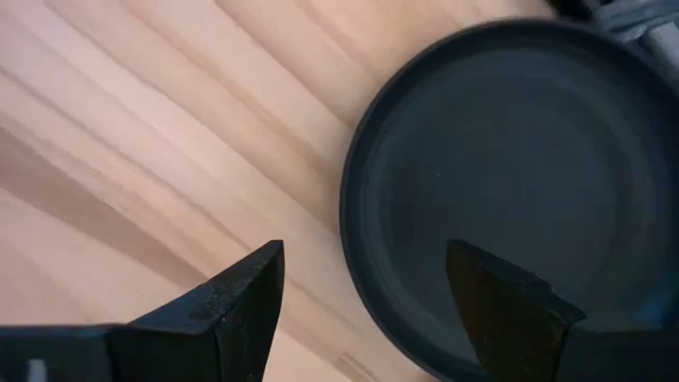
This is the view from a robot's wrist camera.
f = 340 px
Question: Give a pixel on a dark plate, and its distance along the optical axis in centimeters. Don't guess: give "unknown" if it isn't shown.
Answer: (509, 191), 20.6 cm

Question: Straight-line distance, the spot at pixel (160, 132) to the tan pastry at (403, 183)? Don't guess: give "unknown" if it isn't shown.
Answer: unknown

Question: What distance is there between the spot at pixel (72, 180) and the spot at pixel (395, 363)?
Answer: 21.1 cm

